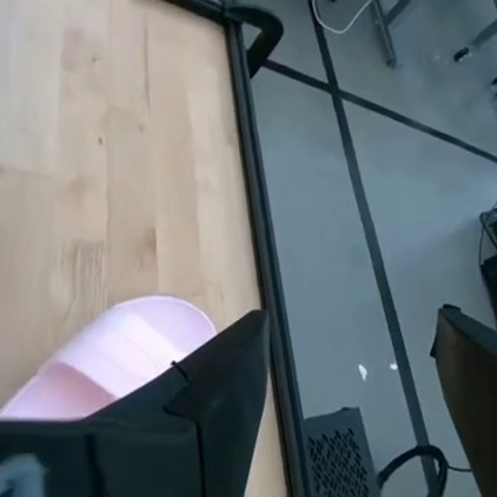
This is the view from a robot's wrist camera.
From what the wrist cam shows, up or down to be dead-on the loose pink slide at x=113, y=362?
Down
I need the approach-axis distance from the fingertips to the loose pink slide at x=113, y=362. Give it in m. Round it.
~0.19 m
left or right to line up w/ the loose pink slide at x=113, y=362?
Left
